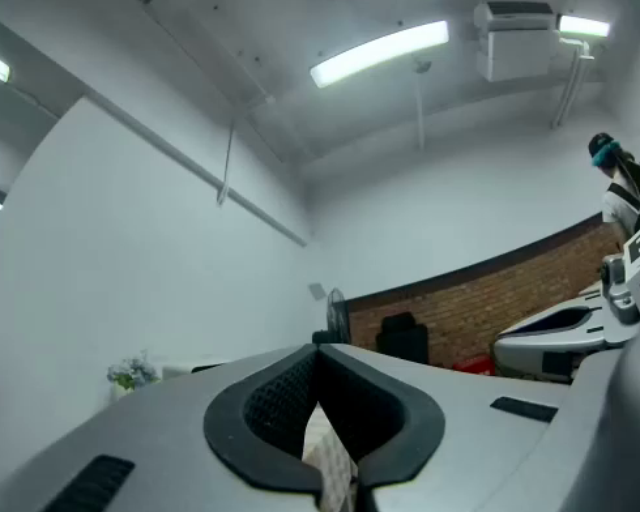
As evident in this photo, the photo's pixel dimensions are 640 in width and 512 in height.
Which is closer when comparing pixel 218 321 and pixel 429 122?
pixel 218 321

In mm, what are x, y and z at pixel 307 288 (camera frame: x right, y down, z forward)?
(-133, 350, 2127)

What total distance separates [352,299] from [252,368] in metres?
2.090

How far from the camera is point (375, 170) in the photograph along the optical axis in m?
2.361

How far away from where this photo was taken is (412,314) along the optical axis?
190.9cm

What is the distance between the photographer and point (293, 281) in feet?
6.146

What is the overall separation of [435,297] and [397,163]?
165.3cm

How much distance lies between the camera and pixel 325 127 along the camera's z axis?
206.6cm

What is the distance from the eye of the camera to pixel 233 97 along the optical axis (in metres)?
1.469

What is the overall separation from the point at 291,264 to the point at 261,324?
0.746 m

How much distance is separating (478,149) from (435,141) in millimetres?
562

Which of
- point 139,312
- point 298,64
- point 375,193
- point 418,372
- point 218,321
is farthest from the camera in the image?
point 375,193

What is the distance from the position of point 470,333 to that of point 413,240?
1.128 meters

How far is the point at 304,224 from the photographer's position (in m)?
2.380

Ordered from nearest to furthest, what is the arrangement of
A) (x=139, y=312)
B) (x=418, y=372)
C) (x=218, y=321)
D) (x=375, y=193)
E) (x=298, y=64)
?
(x=418, y=372) → (x=139, y=312) → (x=218, y=321) → (x=298, y=64) → (x=375, y=193)

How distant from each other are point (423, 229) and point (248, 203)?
175.8 cm

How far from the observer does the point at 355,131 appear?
2.152 meters

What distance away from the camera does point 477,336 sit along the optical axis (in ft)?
5.320

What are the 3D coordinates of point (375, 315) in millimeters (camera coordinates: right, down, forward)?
(596, 640, 2044)

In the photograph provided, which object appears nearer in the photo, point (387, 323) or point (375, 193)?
point (387, 323)

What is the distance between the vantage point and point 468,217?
1.820m

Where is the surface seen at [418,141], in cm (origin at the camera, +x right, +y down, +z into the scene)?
(127.3, -144.6, 215.3)

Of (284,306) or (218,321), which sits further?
(284,306)
